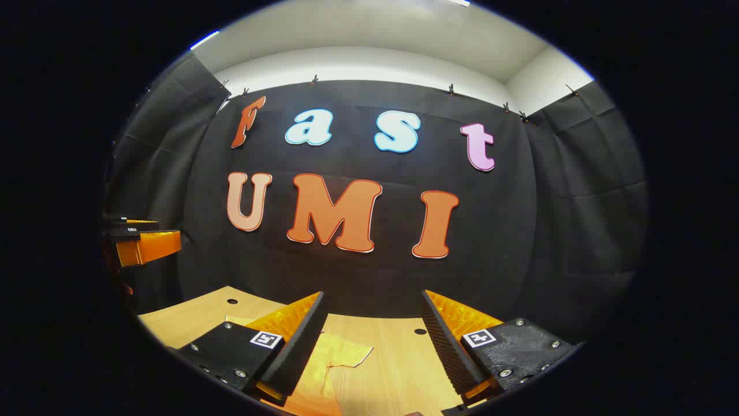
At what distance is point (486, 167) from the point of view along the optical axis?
2.239 feet

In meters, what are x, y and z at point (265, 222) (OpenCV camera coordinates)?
(-0.433, 0.047, 0.677)

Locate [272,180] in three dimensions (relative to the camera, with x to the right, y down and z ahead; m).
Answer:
(-0.416, -0.153, 0.692)

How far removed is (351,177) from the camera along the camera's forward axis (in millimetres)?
685

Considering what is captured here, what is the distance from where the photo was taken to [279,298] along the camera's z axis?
0.65 metres

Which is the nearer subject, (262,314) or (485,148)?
(262,314)

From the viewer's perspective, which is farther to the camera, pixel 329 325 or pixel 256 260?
pixel 256 260

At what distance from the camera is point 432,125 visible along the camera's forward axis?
704 millimetres

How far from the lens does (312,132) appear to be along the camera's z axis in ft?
2.33

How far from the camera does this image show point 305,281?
2.137 feet

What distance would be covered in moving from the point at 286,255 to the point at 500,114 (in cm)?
135.5

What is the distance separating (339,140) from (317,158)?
0.404ft

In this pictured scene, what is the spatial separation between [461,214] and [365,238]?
1.271ft

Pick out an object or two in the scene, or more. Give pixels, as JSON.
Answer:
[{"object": "light wooden table", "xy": [398, 358]}]

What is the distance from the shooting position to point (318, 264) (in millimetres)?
656

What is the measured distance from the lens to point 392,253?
65.9 centimetres

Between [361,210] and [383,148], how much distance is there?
29.6 centimetres
